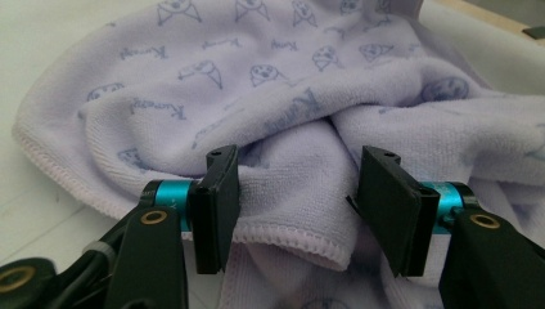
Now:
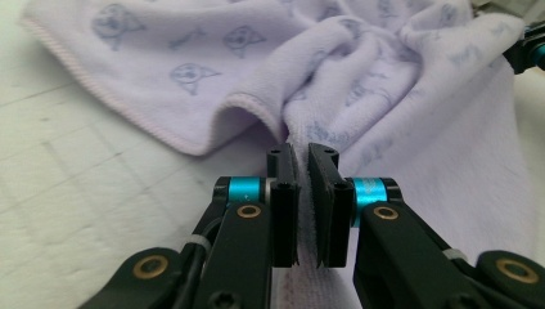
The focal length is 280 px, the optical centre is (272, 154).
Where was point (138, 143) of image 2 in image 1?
hidden
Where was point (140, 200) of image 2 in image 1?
out of view
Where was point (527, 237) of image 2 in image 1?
out of view
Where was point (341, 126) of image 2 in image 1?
hidden
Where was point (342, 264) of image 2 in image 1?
on the gripper
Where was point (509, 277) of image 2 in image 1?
on the gripper
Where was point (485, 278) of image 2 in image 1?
on the gripper
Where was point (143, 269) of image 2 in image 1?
on the gripper
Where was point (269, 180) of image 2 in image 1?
on the gripper
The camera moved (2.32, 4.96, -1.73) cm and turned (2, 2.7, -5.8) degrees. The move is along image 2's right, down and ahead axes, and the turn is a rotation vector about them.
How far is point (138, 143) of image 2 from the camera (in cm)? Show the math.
In image 1: hidden, so can't triangulate
Depth ≈ 13.5 cm
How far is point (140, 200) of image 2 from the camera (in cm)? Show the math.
In image 1: out of view, so can't triangulate
Depth ≈ 11.8 cm
